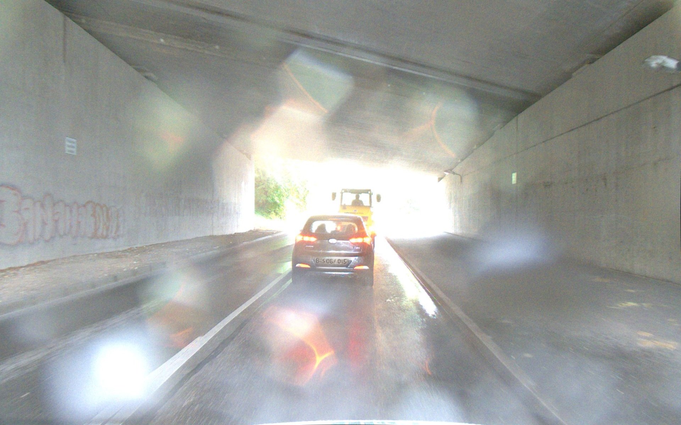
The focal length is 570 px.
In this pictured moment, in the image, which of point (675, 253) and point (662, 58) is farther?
point (675, 253)

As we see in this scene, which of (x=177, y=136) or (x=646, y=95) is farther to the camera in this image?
(x=177, y=136)

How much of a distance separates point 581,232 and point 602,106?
11.7 ft

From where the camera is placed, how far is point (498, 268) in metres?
14.9

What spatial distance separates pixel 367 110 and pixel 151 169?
9.79 metres

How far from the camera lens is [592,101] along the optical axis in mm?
16000

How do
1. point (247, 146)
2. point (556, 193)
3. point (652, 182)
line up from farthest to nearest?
point (247, 146), point (556, 193), point (652, 182)

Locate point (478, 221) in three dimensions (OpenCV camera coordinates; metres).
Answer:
(7.31, 0.66, 31.71)

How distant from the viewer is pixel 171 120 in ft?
74.6

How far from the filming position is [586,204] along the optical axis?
53.8 ft

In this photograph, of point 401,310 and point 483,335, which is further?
point 401,310

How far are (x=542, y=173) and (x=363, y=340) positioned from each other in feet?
39.8

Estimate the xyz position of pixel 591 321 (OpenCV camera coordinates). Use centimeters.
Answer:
(321, 141, 751)

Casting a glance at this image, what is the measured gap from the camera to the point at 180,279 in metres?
12.7

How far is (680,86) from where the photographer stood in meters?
11.6

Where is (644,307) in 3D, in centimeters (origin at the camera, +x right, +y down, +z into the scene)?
(447, 141, 856)

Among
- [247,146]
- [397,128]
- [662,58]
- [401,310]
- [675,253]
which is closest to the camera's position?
[401,310]

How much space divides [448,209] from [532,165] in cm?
2101

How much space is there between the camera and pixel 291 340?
11006 mm

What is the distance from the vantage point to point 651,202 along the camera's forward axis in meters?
12.7

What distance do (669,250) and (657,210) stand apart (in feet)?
3.03

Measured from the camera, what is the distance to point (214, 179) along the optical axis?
1151 inches

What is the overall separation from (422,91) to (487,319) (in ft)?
55.9
